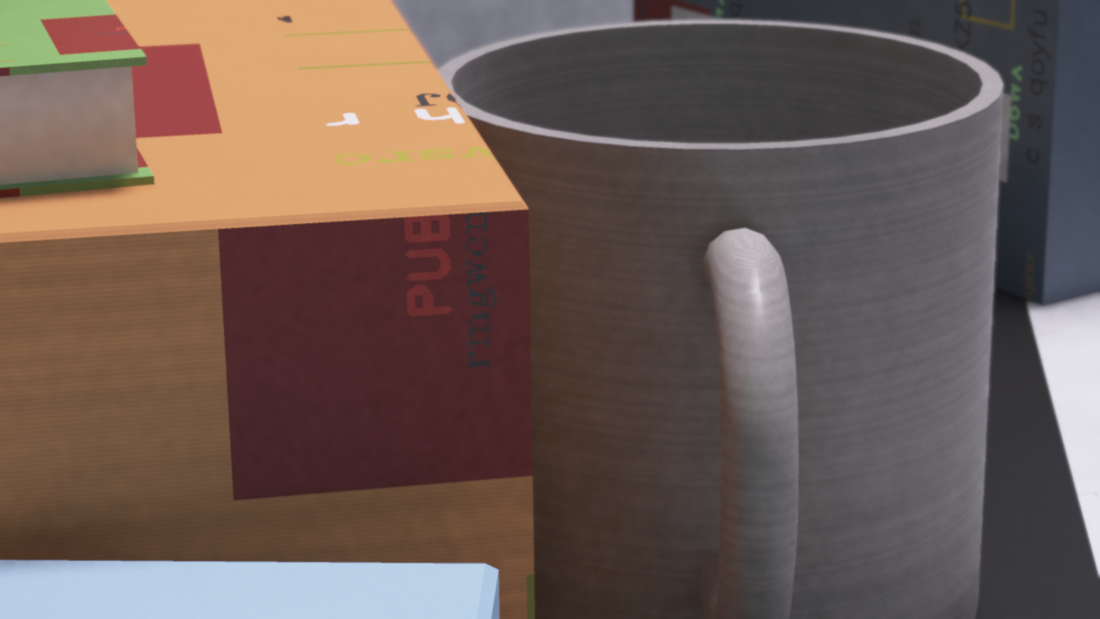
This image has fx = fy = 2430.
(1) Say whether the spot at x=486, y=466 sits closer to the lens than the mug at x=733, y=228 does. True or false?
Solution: true
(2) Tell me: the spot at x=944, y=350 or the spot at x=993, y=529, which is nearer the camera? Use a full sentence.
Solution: Of the spot at x=993, y=529 and the spot at x=944, y=350, the one nearer the lens is the spot at x=944, y=350.
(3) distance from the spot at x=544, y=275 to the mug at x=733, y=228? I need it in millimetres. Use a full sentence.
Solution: Between the spot at x=544, y=275 and the mug at x=733, y=228, the distance is 29 mm.
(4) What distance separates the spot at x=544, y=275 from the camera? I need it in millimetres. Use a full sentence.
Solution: From where the picture was taken, the spot at x=544, y=275 is about 342 mm away.
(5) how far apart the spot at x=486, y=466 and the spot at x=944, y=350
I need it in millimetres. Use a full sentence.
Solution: The distance of the spot at x=486, y=466 from the spot at x=944, y=350 is about 97 mm.
